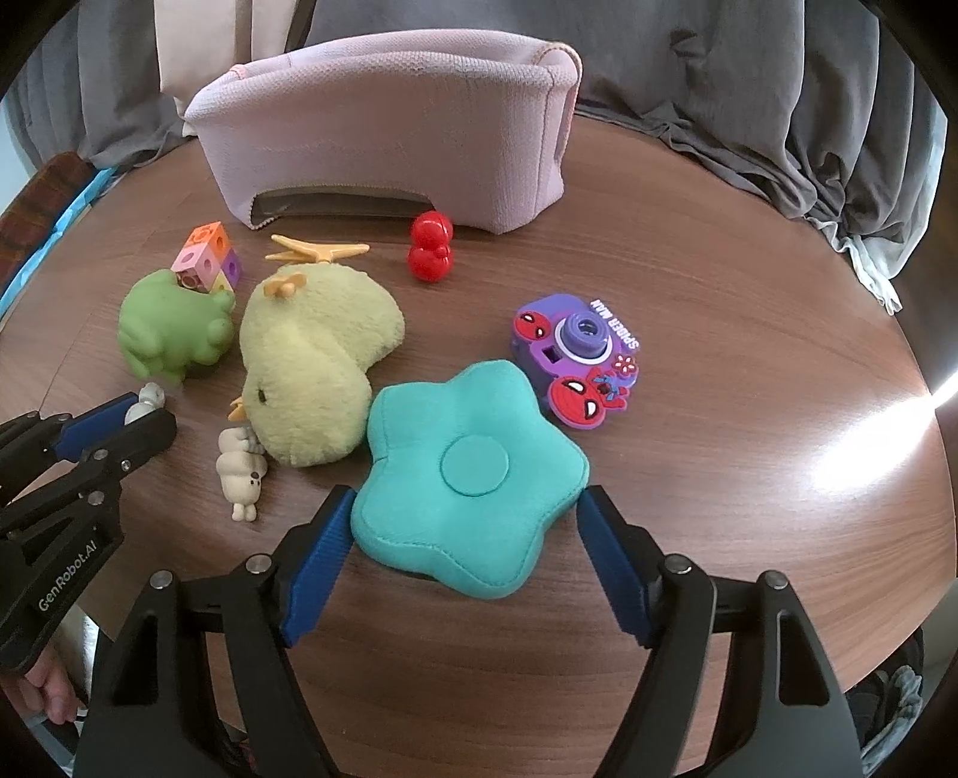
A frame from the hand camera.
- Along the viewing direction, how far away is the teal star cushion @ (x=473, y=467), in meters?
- 0.109 meters
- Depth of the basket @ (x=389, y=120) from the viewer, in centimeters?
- 13.8 centimeters
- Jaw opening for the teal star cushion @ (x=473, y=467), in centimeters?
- 6.8 centimeters
